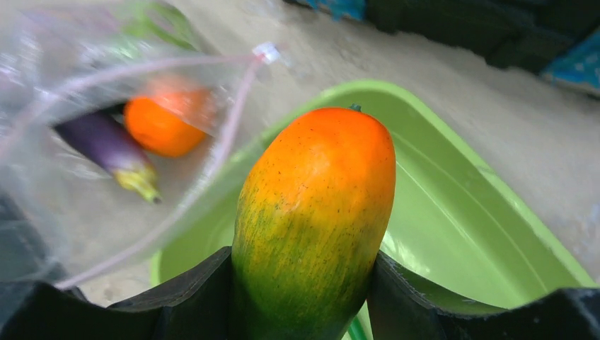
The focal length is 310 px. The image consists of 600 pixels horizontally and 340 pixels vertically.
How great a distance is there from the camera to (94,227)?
35.8 cm

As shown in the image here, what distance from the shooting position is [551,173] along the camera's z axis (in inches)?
11.66

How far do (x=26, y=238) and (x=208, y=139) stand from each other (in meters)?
0.26

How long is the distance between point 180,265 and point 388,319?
251 millimetres

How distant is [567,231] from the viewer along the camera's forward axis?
0.29 m

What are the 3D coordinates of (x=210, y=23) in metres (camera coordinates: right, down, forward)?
(-0.114, -0.181, 0.366)

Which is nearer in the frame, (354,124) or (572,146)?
(354,124)

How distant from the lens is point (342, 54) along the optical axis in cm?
33.9

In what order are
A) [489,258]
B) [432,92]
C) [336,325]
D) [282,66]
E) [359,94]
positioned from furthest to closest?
[282,66] → [432,92] → [489,258] → [359,94] → [336,325]

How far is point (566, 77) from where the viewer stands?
9.21 inches

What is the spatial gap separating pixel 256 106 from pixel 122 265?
0.24 metres

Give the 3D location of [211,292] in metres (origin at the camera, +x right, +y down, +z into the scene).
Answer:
(-0.029, 0.037, 0.095)

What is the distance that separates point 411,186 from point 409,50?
0.15 m

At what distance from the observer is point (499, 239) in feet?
0.88

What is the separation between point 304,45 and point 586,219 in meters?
0.33

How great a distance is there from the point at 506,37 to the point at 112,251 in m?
0.45

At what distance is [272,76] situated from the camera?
0.35 m

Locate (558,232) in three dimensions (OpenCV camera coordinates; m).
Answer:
(0.242, 0.056, 0.290)

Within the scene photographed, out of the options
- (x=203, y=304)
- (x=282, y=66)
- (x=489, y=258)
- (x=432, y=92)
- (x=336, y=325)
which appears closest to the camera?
(x=203, y=304)

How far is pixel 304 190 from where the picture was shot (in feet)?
0.32

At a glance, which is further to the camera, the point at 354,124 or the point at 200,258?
the point at 200,258

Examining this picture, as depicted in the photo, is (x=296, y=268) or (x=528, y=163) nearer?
(x=296, y=268)

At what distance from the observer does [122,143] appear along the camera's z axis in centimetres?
26.1
